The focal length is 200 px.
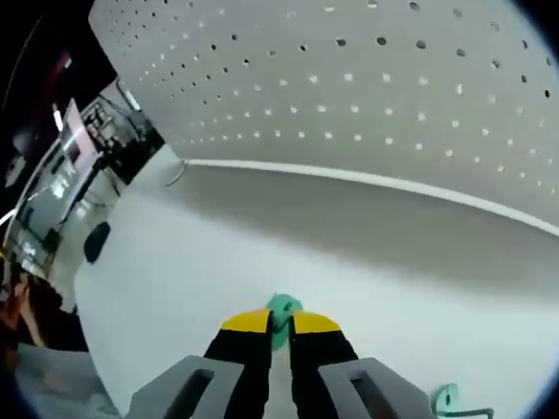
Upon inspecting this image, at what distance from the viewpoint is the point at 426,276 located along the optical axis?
110 mm

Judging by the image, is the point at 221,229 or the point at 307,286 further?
the point at 221,229

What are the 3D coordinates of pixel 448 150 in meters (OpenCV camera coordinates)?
(0.124, -0.045, 0.106)

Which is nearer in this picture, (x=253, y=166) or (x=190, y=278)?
(x=190, y=278)

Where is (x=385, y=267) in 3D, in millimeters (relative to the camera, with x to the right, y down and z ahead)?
(76, 41, 127)

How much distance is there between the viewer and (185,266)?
19.1cm

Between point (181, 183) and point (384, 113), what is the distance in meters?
0.297

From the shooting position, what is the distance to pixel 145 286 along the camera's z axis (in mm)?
193

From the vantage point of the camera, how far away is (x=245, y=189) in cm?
23.0

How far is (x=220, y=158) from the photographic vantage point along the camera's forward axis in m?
0.271

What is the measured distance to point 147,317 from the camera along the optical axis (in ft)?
0.540

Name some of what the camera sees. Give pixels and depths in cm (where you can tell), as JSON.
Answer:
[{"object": "white perforated mounting plate", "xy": [372, 84], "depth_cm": 10.4}, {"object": "teal hook", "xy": [282, 316]}]

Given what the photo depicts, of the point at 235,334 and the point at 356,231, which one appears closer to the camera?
the point at 235,334

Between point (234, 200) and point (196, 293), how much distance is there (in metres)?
0.110

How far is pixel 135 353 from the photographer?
138 millimetres

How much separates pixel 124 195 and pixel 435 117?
22.69 inches

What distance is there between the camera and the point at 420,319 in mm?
95

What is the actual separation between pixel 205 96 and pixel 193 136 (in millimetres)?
88
